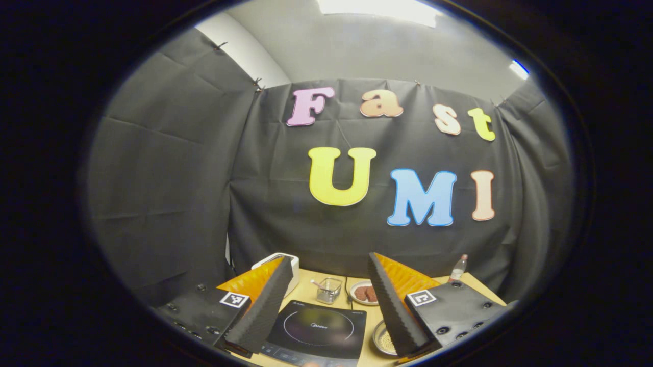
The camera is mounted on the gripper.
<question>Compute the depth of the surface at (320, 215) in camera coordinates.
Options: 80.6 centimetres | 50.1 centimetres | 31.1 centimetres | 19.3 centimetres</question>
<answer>80.6 centimetres</answer>
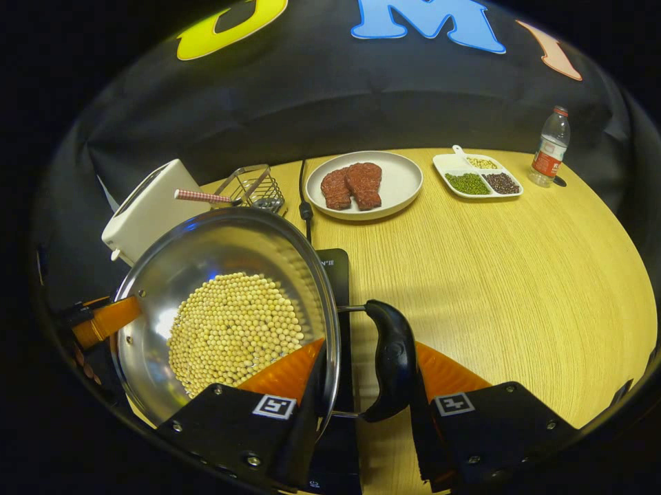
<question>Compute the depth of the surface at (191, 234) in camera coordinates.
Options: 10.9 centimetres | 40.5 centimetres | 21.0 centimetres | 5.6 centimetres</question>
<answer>21.0 centimetres</answer>
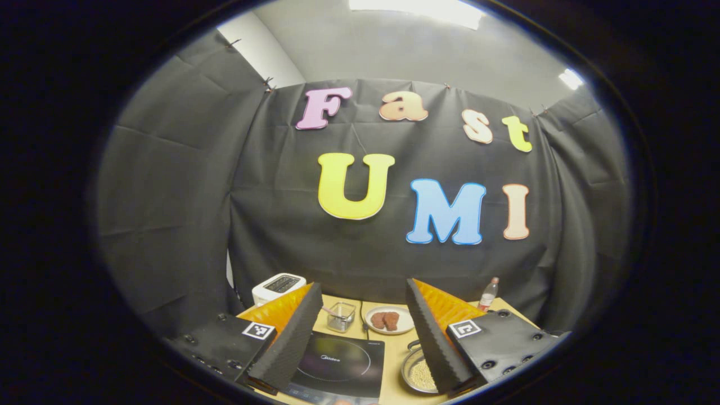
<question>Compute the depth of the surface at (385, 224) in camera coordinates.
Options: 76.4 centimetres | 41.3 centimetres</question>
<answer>76.4 centimetres</answer>
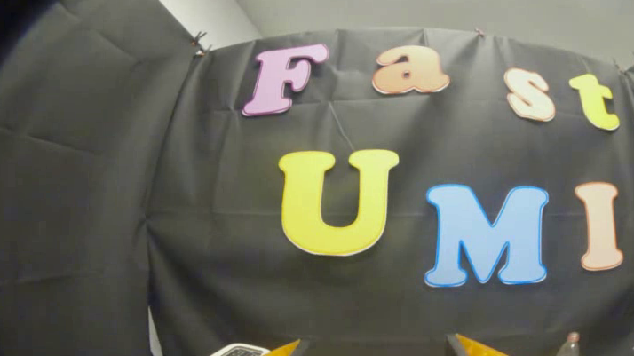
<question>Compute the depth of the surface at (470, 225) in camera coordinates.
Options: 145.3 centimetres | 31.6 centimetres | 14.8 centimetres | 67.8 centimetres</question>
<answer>67.8 centimetres</answer>
